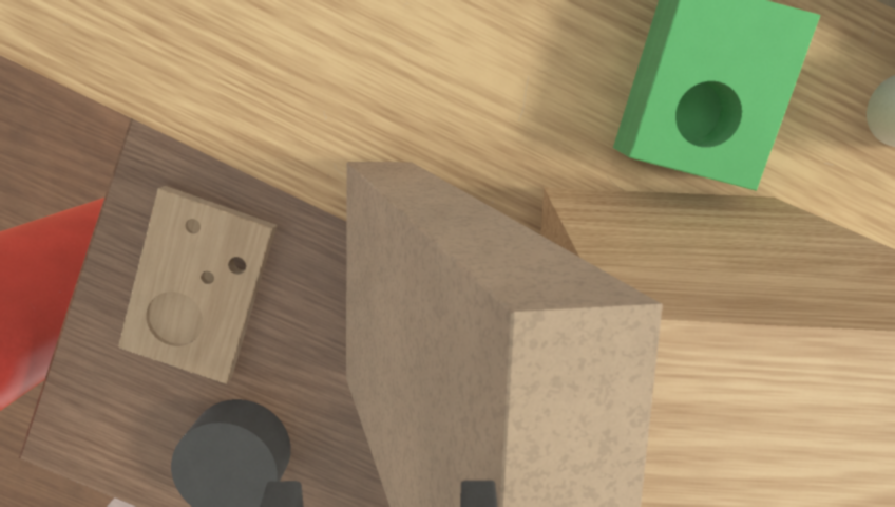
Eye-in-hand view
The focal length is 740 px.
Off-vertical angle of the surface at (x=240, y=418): 0°
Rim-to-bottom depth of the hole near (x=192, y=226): 0.3 centimetres
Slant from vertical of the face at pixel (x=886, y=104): 3°
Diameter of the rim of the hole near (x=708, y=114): 2.6 centimetres
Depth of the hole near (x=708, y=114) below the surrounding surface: 2.8 centimetres
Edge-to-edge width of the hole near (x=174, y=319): 2.8 centimetres
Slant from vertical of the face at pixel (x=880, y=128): 4°
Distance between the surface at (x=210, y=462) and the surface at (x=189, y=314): 7.1 centimetres
